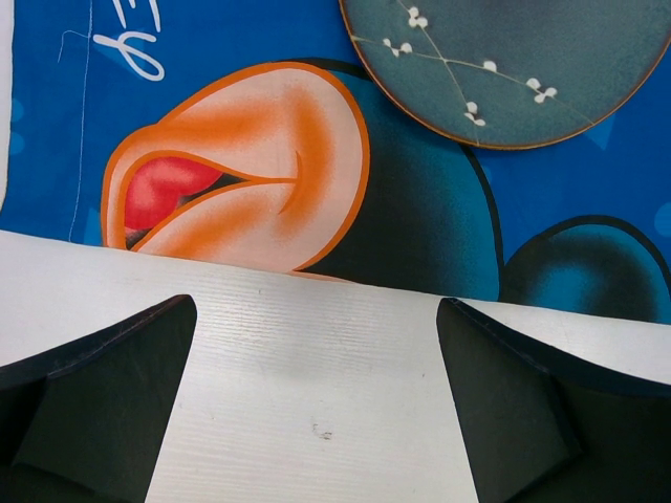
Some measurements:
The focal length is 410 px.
Looking at this photo, is point (624, 180) or point (586, 419) farther from where the picture was taken?
Answer: Point (624, 180)
